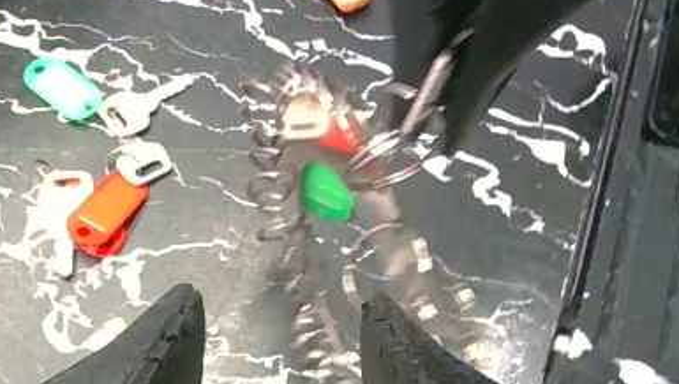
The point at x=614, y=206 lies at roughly 15.6 inches from the camera.
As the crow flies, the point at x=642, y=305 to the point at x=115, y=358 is 12.7 inches.
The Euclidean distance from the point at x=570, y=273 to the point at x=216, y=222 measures 6.8 inches.
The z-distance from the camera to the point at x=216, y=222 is 14.3 inches.
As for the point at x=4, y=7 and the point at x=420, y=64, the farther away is the point at x=4, y=7.
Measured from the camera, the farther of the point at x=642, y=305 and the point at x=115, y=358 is the point at x=642, y=305.
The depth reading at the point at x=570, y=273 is 14.7 inches.
